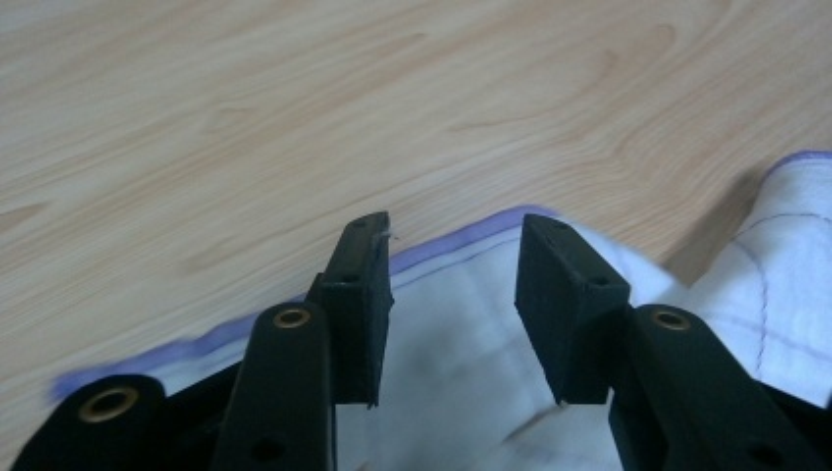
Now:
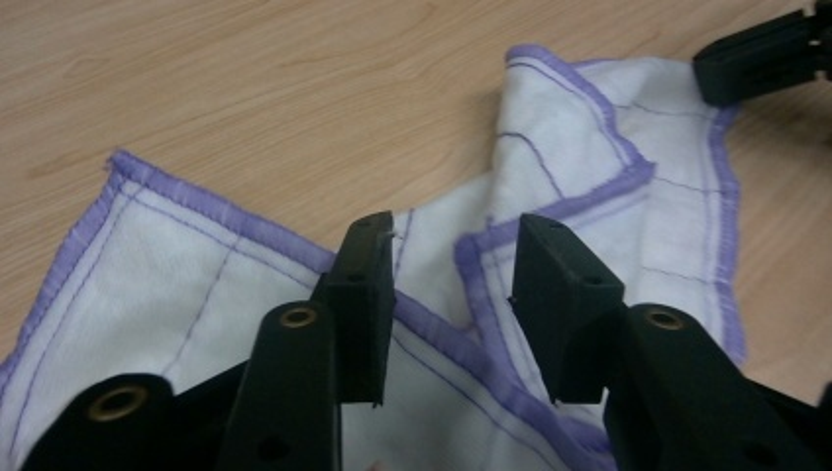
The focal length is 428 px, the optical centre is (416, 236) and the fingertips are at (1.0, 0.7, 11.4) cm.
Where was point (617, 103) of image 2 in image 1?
out of view
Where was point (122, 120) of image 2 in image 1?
[279, 197]
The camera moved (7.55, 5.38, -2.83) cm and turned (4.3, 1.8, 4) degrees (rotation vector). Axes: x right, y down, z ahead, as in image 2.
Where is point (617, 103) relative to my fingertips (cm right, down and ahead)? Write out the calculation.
Same point in image 1: out of view, so can't triangulate
Estimated depth ≈ 19.7 cm
Right of the camera = (x − centre x) × depth / focal length = (617 − 416) × 19.7 / 428 = 9.3 cm
Down from the camera = (y − centre y) × depth / focal length = (103 − 236) × 19.7 / 428 = -6.1 cm
Offset = (right, down, depth) − fingertips = (9.3, -6.1, 19.7) − (1.0, 0.7, 11.4) = (8.3, -6.8, 8.3) cm
Is that point where the fingertips would close? no
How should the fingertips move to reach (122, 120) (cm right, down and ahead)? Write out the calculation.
Same point in image 1: (279, 197)
Lens distortion: small
With the camera's turn undone = (279, 197) rotated by (-4.3, -1.8, -4) degrees = (263, 239)
Parallax in x = 263 − 122 = 141 px
Pixels from centre = 263 − 416 = -153 px
Depth = (focal length × move right − pixels from centre × move ahead) / parallax = (428 × 7.55 − (-153) × (-2.83)) / 141 = (3231.4 − 432.99) / 141 = 2798.41 / 141 = 19.8 cm
Right of the camera = (x − centre x) × depth / focal length = (122 − 416) × 19.8 / 428 = -13.6 cm
Down from the camera = (y − centre y) × depth / focal length = (120 − 236) × 19.8 / 428 = -5.4 cm
Offset = (right, down, depth) − fingertips = (-13.6, -5.4, 19.8) − (1.0, 0.7, 11.4) = (-14.6, -6.1, 8.4) cm
Is that point where the fingertips would close? no
